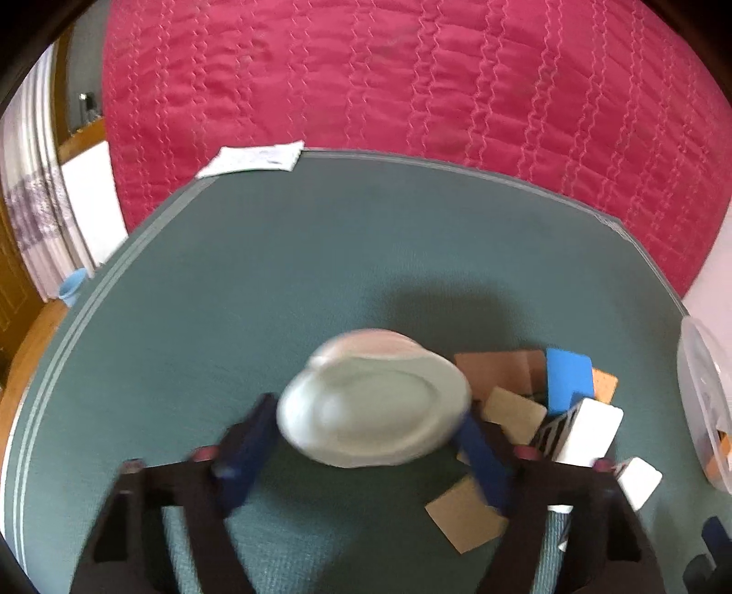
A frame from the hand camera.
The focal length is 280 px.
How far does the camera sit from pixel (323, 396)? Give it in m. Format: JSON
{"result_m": 0.088}

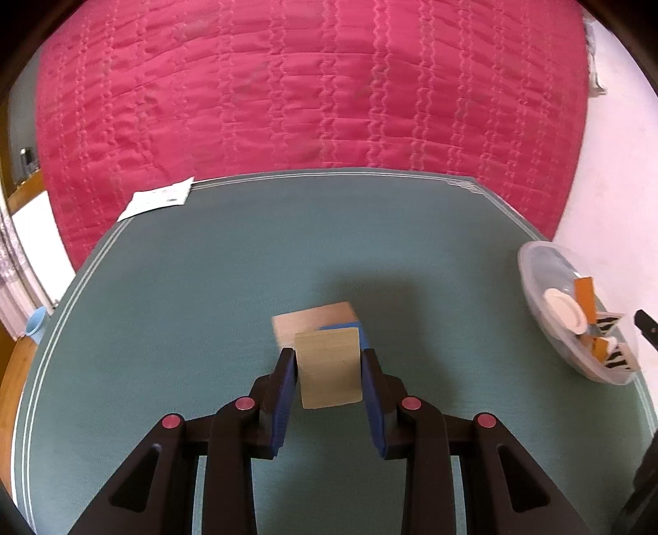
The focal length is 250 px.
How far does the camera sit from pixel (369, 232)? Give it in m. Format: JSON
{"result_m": 0.298}

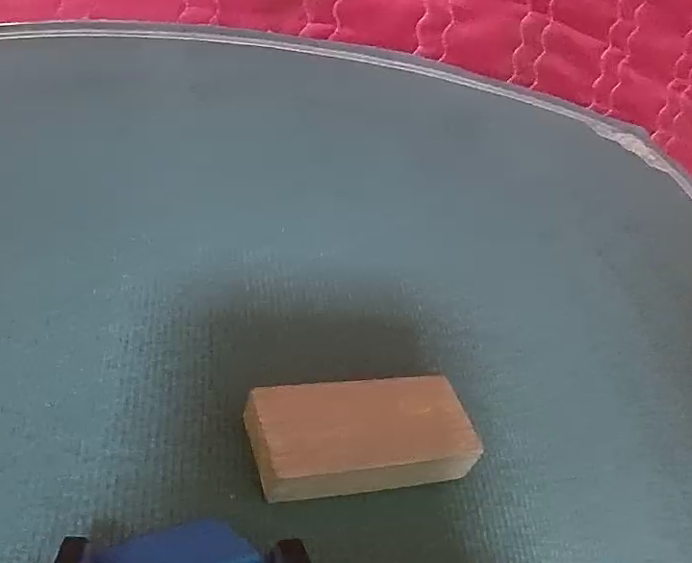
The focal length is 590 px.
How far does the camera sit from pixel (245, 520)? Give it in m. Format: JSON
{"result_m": 0.131}

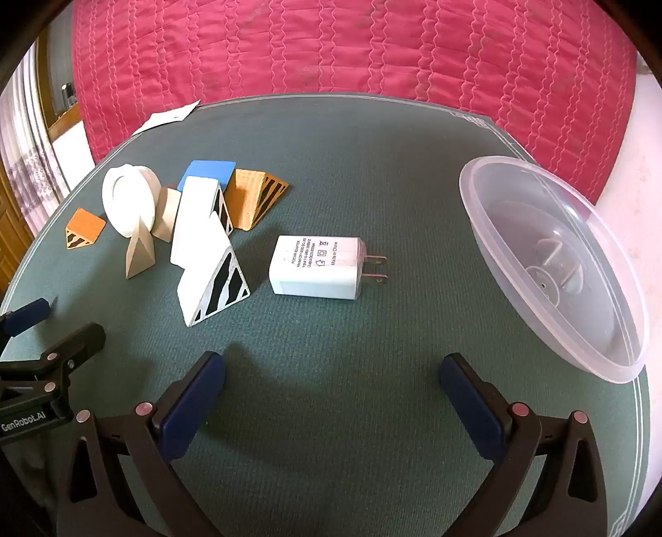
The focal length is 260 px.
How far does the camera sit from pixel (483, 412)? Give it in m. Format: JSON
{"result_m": 0.064}

